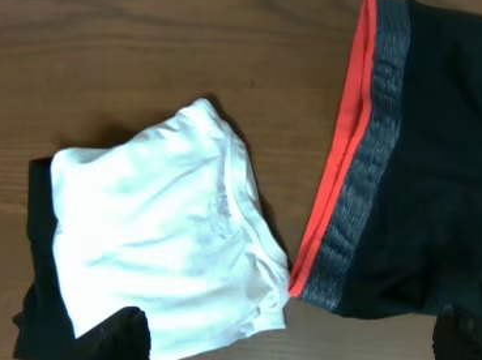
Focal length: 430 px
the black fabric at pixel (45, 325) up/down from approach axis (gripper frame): 23 cm down
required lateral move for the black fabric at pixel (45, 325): Left
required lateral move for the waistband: Right
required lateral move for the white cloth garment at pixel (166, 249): Left
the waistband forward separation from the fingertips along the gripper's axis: 35 cm
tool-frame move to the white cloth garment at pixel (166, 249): 12 cm left / 16 cm down / 25 cm forward
